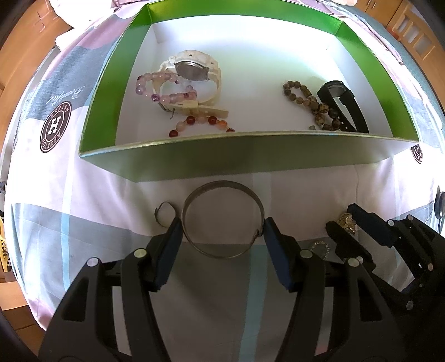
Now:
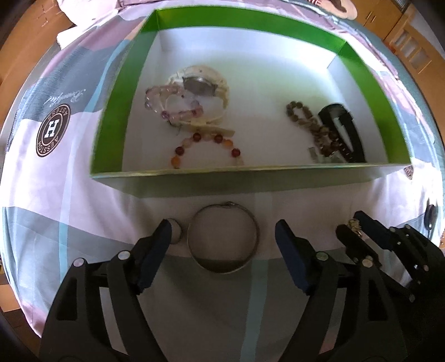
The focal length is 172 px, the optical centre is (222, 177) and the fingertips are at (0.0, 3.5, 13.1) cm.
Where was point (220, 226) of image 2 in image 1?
[217, 208]
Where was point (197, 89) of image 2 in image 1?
[190, 74]
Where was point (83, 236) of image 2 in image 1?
[83, 225]
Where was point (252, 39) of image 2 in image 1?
[247, 25]
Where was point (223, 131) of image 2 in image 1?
[216, 112]
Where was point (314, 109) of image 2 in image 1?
[313, 89]
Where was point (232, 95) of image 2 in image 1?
[226, 78]
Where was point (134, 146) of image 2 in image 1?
[128, 131]
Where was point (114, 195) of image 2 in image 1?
[111, 180]
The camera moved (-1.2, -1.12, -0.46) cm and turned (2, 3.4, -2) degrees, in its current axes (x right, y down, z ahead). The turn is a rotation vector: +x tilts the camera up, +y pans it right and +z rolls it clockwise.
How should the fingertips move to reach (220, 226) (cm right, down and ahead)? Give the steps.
Match in image 1: (217, 208)
Lens distortion: small
With the camera's turn undone = (217, 208) rotated by (-2, -3.4, 2) degrees = (205, 214)
Disparity in x = 205 − 220 = -15 px
Pixels from centre = 205 − 222 = -17 px
Depth = (focal length × move right − pixels from centre × move ahead) ÷ disparity = (172 × (-1.2) − (-17) × (-0.46)) ÷ (-15) = (-206.4 − 7.82) ÷ (-15) = -214.22 ÷ (-15) = 14.3 cm
Right of the camera = (x − centre x) × depth ÷ focal length = (220 − 222) × 14.3 ÷ 172 = -0.2 cm
Down from the camera = (y − centre y) × depth ÷ focal length = (226 − 177) × 14.3 ÷ 172 = 4.1 cm
Offset = (right, down, depth) − fingertips = (-0.2, 4.1, 14.3) − (0.0, 3.5, 13.1) = (-0.2, 0.6, 1.2) cm
Between the fingers? maybe
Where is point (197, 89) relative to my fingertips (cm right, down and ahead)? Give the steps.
Match in image 1: (190, 74)
Lens distortion: too large to triangulate
Depth by eye ≈ 14.7 cm
Right of the camera ≈ -2.4 cm
Down from the camera ≈ -8.3 cm
Offset = (right, down, depth) − fingertips = (-2.4, -8.3, 14.7) − (0.0, 3.5, 13.1) = (-2.4, -11.8, 1.6) cm
Between the fingers? no
